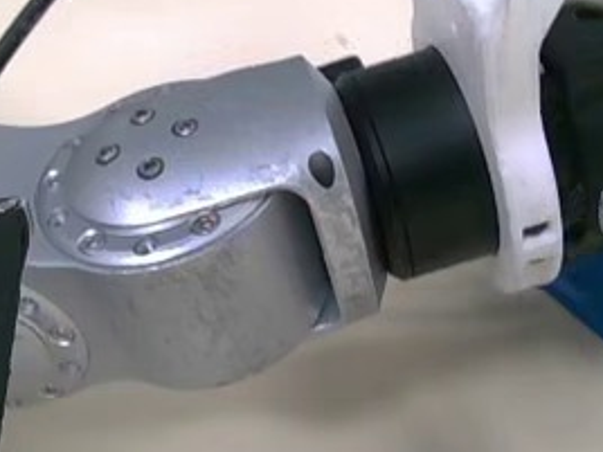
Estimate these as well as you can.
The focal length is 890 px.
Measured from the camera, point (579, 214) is 171 mm away.
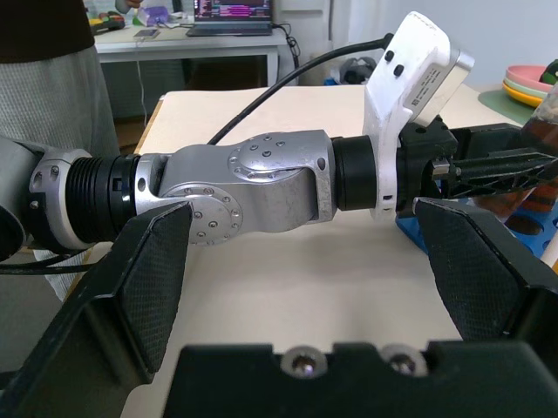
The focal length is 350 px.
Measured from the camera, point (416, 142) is 174 mm away.
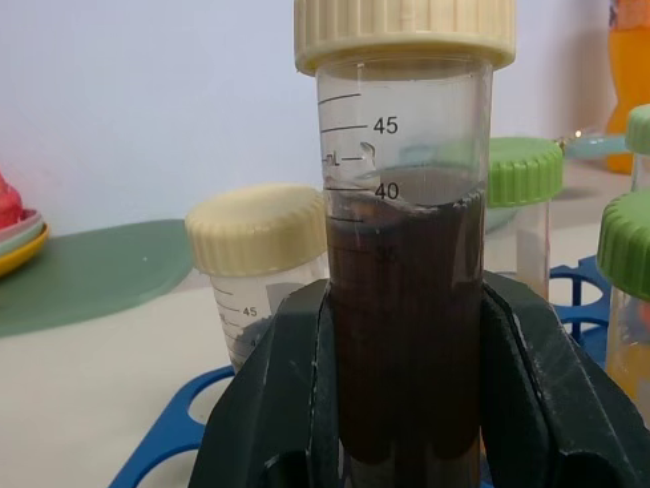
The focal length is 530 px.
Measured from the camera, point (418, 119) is 73 mm away.
